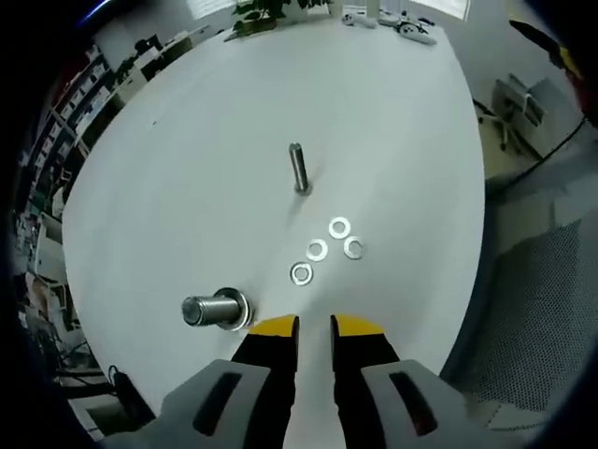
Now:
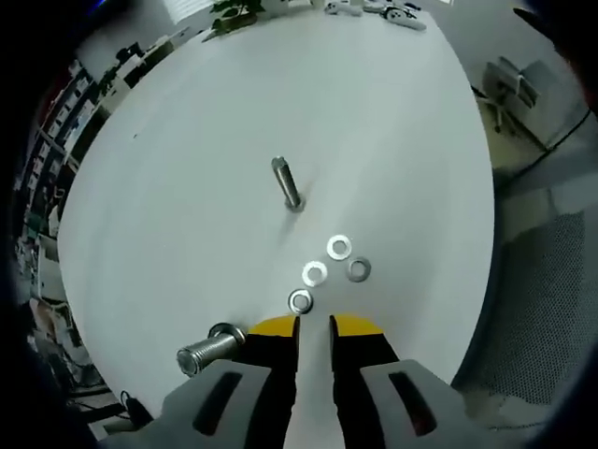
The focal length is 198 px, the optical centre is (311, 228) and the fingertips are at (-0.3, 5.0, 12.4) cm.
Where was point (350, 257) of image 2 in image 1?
[349, 237]
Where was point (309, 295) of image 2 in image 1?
[310, 269]
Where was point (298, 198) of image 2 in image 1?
[306, 183]
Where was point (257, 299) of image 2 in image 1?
[261, 270]
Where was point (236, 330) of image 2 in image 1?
[241, 296]
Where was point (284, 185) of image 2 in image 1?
[297, 167]
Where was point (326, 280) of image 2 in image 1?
[326, 256]
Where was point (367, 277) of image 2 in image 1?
[364, 256]
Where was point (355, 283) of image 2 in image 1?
[352, 261]
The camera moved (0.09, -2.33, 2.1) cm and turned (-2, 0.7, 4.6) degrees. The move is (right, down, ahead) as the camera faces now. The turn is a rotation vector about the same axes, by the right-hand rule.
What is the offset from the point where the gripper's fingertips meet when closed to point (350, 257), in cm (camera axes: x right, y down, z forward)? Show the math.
Same point in image 1: (349, 237)
Lens distortion: small
Corrected for the turn = (349, 237) rotated by (2, -0.7, -4.6) degrees = (347, 227)
Parallax in y = 227 - 257 = -30 px
Pixels from centre = 227 - 228 = -1 px
Depth = (focal length · move down - pixels from centre · move ahead) / parallax = (198 · (-2.33) - (-1) · 2.1) / (-30) = (-461.34 - (-2.1)) / (-30) = -459.24 / (-30) = 15.3 cm
Right of the camera = (x - centre x) · depth / focal length = (350 - 311) · 15.3 / 198 = 3.0 cm
Down from the camera = (y - centre y) · depth / focal length = (257 - 228) · 15.3 / 198 = 2.2 cm
Offset = (right, down, depth) - fingertips = (3.0, 2.2, 15.3) - (-0.3, 5.0, 12.4) = (3.3, -2.8, 2.9) cm
Between the fingers? no
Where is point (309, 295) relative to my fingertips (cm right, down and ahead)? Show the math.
Same point in image 1: (310, 269)
Lens distortion: too large to triangulate
Estimated depth ≈ 14.7 cm
Right of the camera ≈ -0.1 cm
Down from the camera ≈ 5.3 cm
Offset = (right, down, depth) - fingertips = (-0.1, 5.3, 14.7) - (-0.3, 5.0, 12.4) = (0.2, 0.3, 2.3) cm
Between the fingers? no
